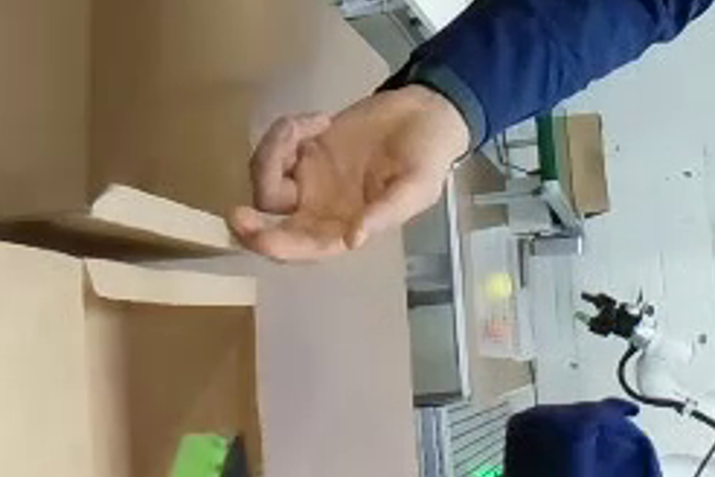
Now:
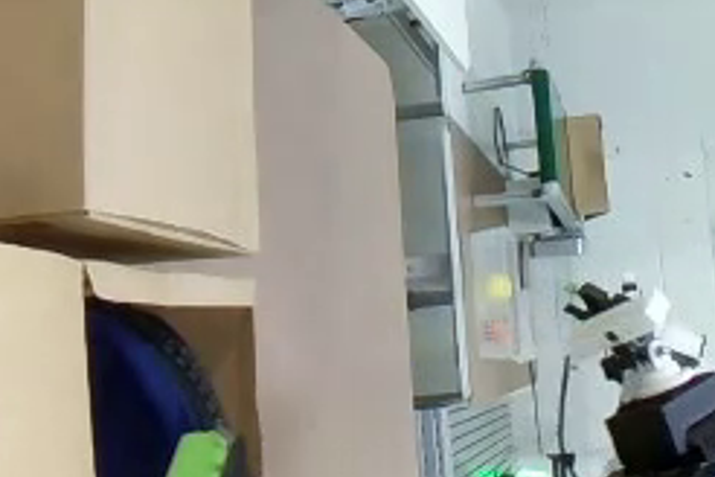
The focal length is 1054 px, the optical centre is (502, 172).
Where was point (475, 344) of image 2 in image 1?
[475, 343]
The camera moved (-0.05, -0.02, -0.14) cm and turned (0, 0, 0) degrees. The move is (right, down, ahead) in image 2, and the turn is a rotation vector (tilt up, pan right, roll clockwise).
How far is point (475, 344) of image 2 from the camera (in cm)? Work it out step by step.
Match in image 1: (475, 343)
Lens distortion: small
Corrected for the turn = (475, 343) rotated by (0, 0, 0) degrees = (475, 343)
Disparity in y = 343 - 344 = -1 px, too small to triangulate
Depth by eye ≈ 209.9 cm
